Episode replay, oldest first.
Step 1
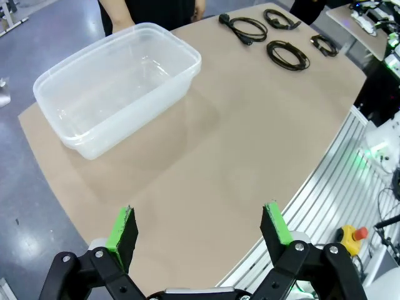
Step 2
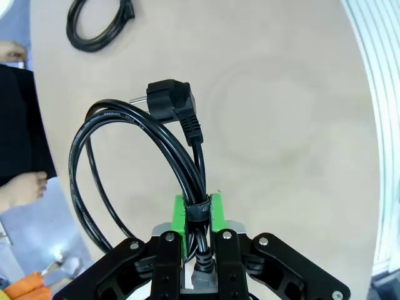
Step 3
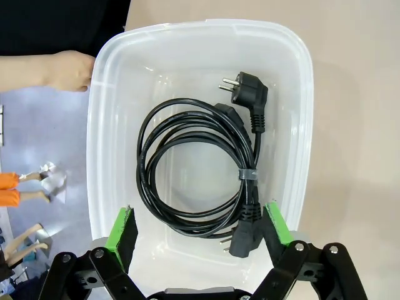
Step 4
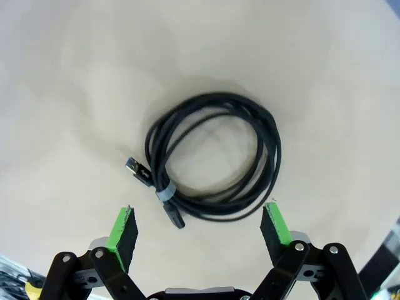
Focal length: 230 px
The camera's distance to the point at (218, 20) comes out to 0.184 m.
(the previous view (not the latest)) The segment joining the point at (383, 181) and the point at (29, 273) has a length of 3.677 m.
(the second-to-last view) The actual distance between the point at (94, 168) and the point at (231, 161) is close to 0.167 m.
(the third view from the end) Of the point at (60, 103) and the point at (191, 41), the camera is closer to the point at (191, 41).
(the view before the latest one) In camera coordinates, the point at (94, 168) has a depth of 0.234 m.
